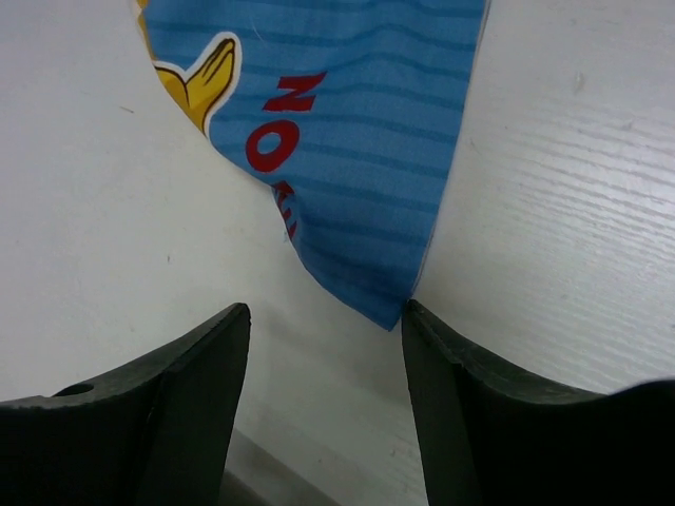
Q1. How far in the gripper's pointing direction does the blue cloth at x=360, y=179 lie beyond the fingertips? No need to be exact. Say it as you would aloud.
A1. Four centimetres

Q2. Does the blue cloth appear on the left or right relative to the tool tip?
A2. Right

